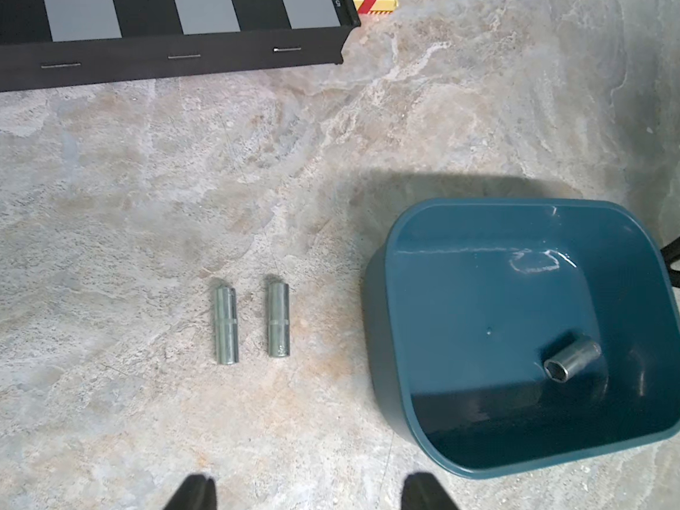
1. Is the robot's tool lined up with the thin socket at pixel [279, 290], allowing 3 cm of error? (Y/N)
N
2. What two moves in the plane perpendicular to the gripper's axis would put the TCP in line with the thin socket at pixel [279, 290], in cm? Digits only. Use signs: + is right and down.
-2.2, 4.9
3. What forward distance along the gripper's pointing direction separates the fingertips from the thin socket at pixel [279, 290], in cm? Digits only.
17.7
